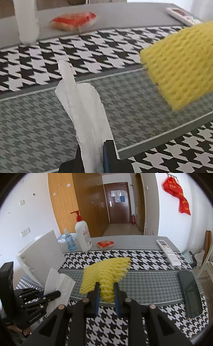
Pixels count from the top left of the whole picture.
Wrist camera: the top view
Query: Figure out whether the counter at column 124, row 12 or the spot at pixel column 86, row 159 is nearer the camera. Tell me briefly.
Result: That's the spot at pixel column 86, row 159.
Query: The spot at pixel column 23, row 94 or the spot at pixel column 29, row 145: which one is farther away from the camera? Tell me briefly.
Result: The spot at pixel column 23, row 94, I'd say.
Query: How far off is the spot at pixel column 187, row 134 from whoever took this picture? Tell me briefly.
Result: Its depth is about 18.9 cm.
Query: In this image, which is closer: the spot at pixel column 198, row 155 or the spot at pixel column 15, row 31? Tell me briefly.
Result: I'd say the spot at pixel column 198, row 155.
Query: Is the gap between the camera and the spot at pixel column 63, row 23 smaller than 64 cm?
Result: yes
